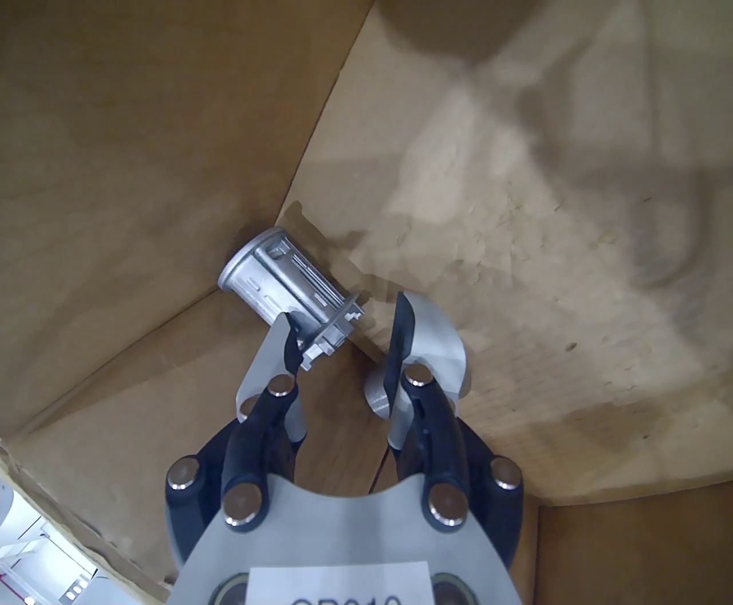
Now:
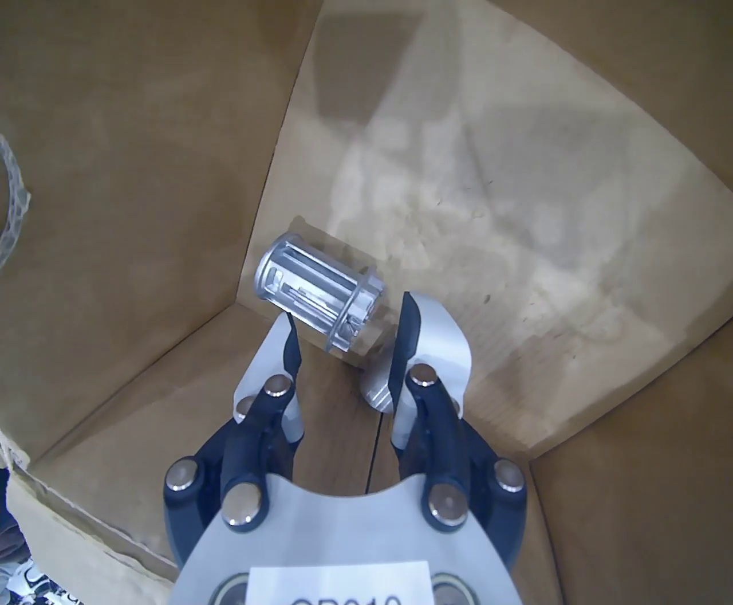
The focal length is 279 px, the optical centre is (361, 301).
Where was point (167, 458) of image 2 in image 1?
[152, 450]
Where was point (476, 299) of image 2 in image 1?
[556, 343]
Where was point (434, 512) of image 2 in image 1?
on the gripper
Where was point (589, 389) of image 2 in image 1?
[645, 471]
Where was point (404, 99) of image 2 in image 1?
[553, 39]
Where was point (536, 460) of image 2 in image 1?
[551, 509]
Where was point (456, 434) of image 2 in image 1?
on the gripper
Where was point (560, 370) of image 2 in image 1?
[623, 445]
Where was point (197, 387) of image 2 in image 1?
[199, 365]
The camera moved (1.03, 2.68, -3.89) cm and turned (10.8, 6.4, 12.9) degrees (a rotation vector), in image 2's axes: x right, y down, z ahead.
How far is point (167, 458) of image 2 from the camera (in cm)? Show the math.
Same point in image 1: (152, 450)
Lens distortion: small
With the camera's turn undone = (152, 450) rotated by (-10.8, -6.4, -12.9) degrees = (116, 609)
Disparity in y = 609 − 458 = 151 px
Pixels from centre = 609 − 301 = 308 px
Depth = (focal length × move down − pixels from centre × move ahead) ÷ disparity = (279 × 2.68 − 308 × (-3.89)) ÷ 151 = (747.72 − (-1198.12)) ÷ 151 = 1945.84 ÷ 151 = 12.9 cm
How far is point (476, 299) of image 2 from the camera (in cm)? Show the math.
Same point in image 1: (556, 343)
Lens distortion: small
With the camera's turn undone = (556, 343) rotated by (-10.8, -6.4, -12.9) degrees = (528, 353)
Disparity in y = 353 − 299 = 54 px
Pixels from centre = 353 − 301 = 52 px
Depth = (focal length × move down − pixels from centre × move ahead) ÷ disparity = (279 × 2.68 − 52 × (-3.89)) ÷ 54 = (747.72 − (-202.28)) ÷ 54 = 950 ÷ 54 = 17.6 cm
